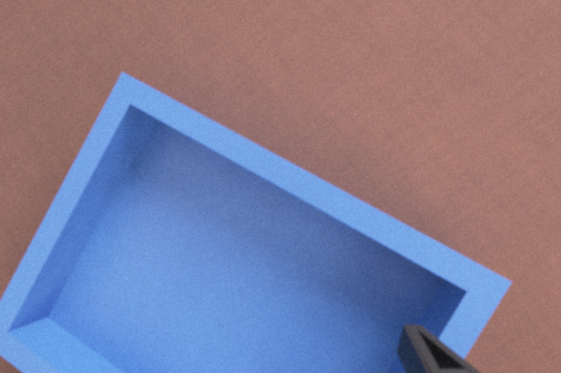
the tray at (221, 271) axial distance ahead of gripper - 4.3cm
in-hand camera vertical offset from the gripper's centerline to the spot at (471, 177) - 2.1cm up
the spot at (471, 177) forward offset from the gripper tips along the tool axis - 4.7cm
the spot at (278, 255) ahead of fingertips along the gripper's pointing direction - 4.2cm
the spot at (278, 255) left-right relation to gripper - right
